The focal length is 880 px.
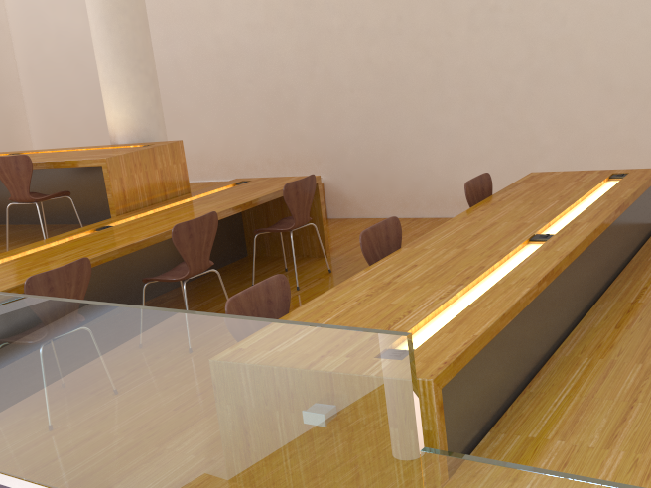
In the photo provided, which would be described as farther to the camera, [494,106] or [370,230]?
[494,106]

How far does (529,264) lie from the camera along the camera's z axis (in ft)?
11.0

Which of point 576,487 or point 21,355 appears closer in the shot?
point 576,487

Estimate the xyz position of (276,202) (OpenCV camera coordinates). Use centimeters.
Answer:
(-37, -31, 658)

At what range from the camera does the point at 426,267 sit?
11.5 ft

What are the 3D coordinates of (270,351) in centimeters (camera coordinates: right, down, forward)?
(-16, 31, 253)

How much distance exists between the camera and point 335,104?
760 cm

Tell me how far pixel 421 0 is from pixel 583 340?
427cm

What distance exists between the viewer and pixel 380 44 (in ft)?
23.7

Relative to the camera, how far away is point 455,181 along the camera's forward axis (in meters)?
7.20

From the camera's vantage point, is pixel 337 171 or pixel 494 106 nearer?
pixel 494 106

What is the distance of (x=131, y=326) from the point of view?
9.38ft

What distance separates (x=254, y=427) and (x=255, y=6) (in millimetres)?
5775

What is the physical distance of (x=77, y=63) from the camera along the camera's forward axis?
9028 mm

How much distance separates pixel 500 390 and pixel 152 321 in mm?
1138

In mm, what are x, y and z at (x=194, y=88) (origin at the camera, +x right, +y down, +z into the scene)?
(-1244, -1471, 8342)

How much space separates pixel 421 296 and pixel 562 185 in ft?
6.61

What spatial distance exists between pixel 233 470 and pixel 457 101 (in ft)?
15.9

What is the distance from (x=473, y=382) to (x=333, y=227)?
4889 mm

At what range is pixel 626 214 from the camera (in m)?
4.33

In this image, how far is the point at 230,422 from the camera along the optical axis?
2.70 m

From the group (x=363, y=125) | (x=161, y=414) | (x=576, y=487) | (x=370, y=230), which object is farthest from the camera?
(x=363, y=125)

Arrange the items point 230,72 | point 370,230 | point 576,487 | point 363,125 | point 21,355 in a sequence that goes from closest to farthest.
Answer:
point 576,487 → point 21,355 → point 370,230 → point 363,125 → point 230,72
